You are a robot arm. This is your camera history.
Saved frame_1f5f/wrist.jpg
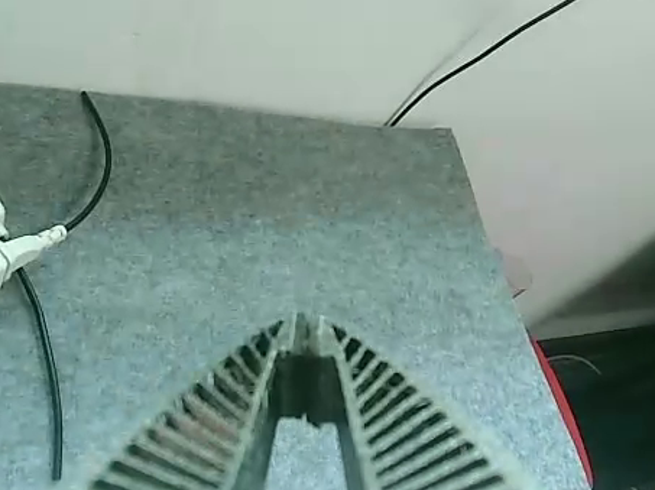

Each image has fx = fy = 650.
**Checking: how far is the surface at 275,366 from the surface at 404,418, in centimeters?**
2.7 cm

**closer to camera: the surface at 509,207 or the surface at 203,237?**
The surface at 203,237

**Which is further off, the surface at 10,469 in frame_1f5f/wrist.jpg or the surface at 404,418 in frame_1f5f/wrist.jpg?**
The surface at 10,469 in frame_1f5f/wrist.jpg

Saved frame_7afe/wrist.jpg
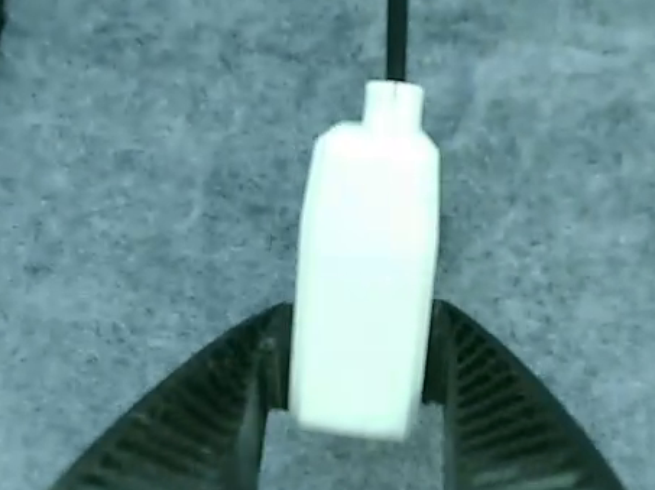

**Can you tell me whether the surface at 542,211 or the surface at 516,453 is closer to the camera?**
The surface at 516,453

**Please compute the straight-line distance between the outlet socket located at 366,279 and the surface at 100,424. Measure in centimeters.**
9.5 cm

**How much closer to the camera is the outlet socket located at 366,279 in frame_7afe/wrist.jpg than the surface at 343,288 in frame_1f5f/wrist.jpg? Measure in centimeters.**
34.3 cm

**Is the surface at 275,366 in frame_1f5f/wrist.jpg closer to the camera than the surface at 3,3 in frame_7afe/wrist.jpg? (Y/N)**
Y

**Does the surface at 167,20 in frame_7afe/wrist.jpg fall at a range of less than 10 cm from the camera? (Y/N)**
N

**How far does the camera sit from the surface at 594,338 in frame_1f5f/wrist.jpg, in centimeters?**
142.8 cm

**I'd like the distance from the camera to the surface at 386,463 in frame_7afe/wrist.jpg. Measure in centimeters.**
14.7 cm

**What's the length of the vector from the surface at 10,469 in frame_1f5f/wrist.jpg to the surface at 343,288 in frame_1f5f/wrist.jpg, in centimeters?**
22.2 cm

